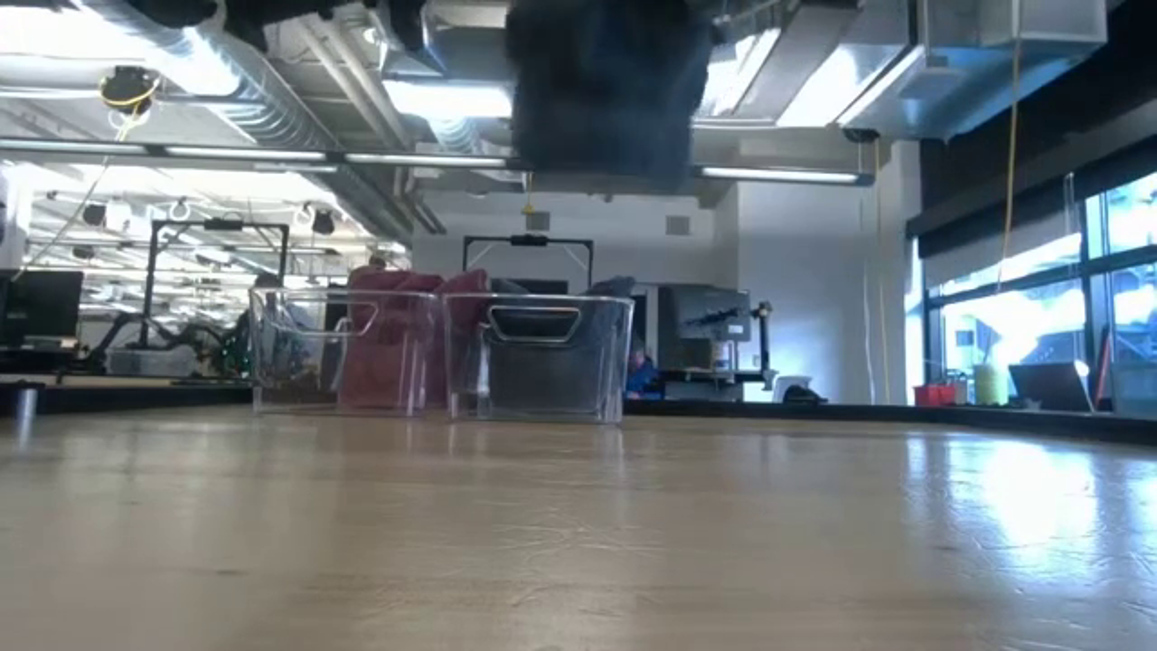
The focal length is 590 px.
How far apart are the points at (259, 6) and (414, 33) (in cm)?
12.8
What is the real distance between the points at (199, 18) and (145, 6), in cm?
3.7
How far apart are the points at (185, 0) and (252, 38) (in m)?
0.053
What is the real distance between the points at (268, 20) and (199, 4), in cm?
5.2
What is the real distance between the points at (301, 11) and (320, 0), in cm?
2.4
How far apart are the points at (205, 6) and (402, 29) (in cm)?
15.7
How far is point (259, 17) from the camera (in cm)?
50.6
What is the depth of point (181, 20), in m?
0.486
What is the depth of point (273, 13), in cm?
50.5
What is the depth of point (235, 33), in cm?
49.7
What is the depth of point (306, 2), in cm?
50.1
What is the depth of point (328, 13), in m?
0.515
